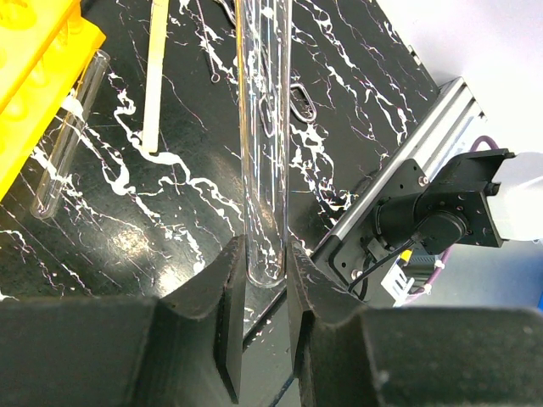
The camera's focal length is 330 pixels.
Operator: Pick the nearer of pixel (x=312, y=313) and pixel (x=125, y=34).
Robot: pixel (x=312, y=313)
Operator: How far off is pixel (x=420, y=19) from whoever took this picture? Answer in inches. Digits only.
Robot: 20.4
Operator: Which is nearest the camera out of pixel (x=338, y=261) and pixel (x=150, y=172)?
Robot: pixel (x=150, y=172)
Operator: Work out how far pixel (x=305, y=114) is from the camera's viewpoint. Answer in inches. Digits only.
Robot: 15.2
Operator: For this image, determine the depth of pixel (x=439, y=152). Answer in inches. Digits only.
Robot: 19.4
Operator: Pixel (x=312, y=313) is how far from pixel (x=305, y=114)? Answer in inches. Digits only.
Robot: 13.6
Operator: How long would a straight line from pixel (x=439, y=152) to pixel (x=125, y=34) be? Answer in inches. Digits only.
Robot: 17.2
